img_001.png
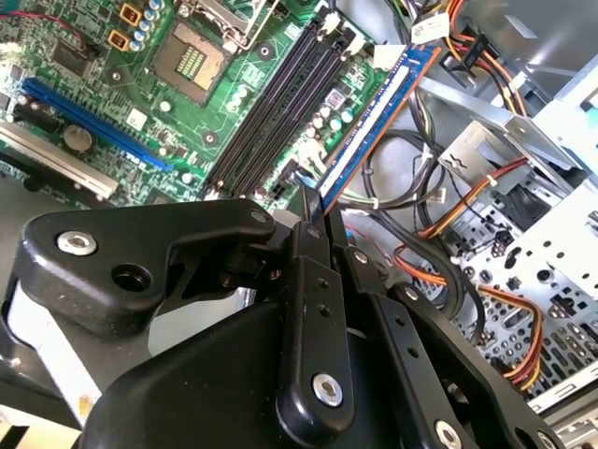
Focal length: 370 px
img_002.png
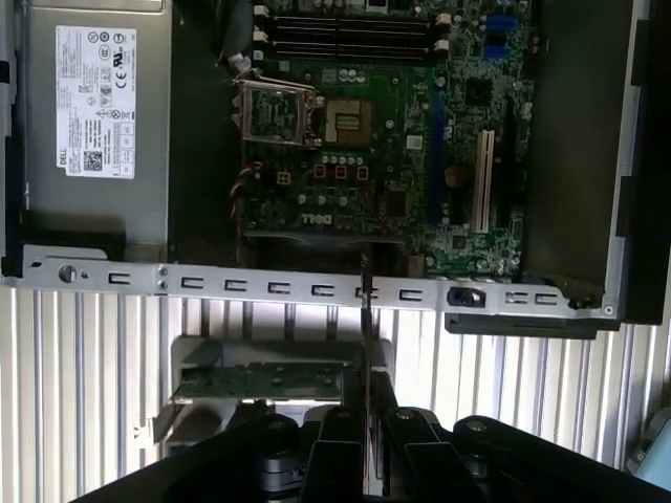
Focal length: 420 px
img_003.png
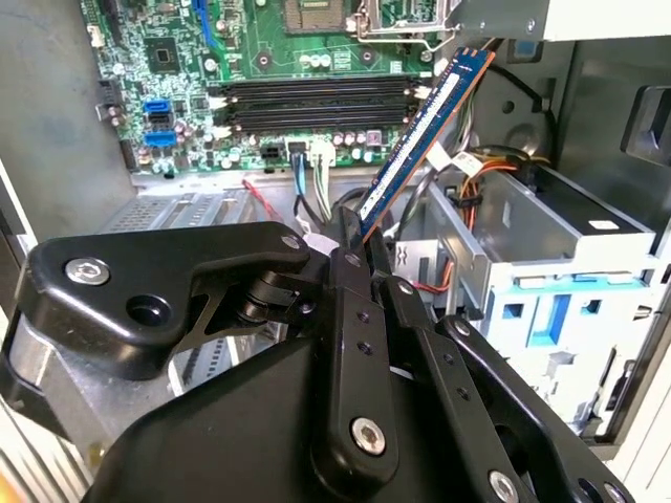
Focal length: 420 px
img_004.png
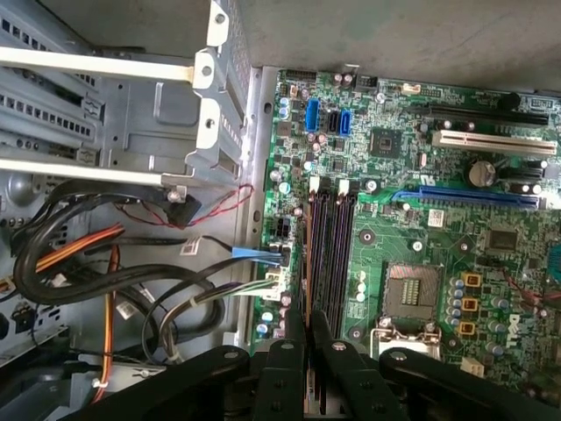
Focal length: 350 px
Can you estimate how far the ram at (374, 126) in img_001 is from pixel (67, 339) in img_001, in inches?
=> 5.0
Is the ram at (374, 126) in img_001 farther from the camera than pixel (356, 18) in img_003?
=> No
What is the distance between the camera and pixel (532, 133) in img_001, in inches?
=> 5.9
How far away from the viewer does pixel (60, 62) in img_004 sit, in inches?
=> 4.8
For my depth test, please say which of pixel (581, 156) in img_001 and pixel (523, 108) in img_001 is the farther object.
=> pixel (523, 108) in img_001
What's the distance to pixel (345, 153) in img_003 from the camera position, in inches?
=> 13.1
